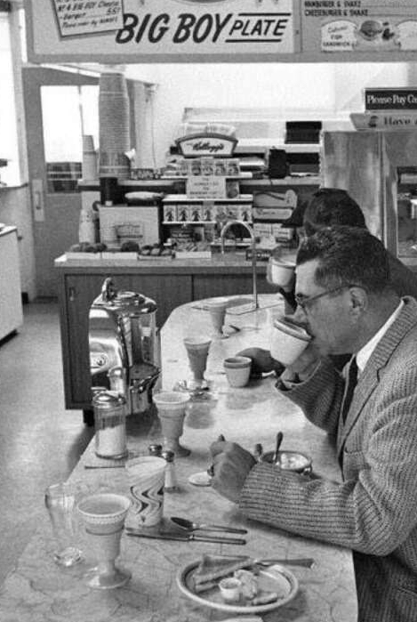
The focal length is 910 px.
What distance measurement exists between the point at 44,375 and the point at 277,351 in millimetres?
4862

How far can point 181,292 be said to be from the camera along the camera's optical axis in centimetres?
605

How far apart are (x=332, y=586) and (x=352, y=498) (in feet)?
0.68

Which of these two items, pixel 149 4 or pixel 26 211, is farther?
pixel 26 211

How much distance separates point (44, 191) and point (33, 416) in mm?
4405

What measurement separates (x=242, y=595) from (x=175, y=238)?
4.80 m

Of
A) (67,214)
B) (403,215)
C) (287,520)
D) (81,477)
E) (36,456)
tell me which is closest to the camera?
(287,520)

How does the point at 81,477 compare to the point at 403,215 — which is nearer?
the point at 81,477

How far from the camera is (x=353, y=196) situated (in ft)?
15.8

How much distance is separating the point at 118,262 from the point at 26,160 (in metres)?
4.86

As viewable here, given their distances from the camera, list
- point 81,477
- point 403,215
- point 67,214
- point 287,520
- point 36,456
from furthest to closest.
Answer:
point 67,214
point 36,456
point 403,215
point 81,477
point 287,520

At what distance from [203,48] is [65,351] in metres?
2.39

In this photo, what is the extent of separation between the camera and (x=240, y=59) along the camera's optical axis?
4442 millimetres

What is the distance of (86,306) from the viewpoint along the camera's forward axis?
19.8 feet

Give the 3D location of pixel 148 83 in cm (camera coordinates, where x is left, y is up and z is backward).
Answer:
(76, 286, -1136)

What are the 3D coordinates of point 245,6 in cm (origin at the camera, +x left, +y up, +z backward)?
(-18, 149, -442)

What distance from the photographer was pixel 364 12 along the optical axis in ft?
14.5

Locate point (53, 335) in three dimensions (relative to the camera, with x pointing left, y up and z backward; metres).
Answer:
(1.50, -0.23, -8.84)

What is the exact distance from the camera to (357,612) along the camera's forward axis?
1827 mm

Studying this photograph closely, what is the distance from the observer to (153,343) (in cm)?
301

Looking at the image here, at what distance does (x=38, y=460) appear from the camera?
553cm

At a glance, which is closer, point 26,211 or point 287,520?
point 287,520

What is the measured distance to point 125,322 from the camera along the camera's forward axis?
289cm
